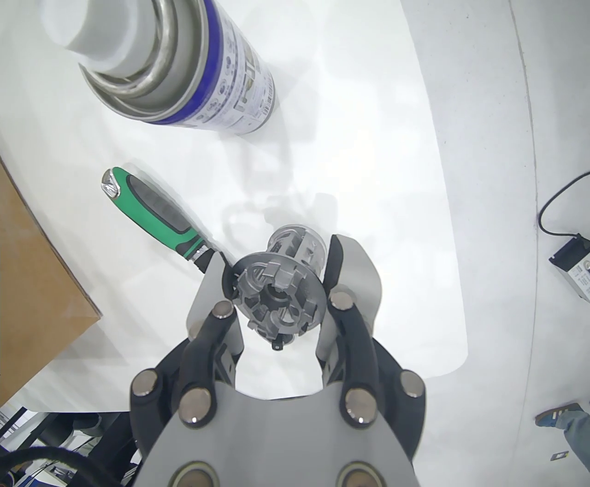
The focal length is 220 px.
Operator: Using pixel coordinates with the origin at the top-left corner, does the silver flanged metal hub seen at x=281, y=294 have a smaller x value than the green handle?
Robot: no
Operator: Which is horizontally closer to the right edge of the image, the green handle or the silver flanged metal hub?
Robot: the silver flanged metal hub
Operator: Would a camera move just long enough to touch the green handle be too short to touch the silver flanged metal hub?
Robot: no
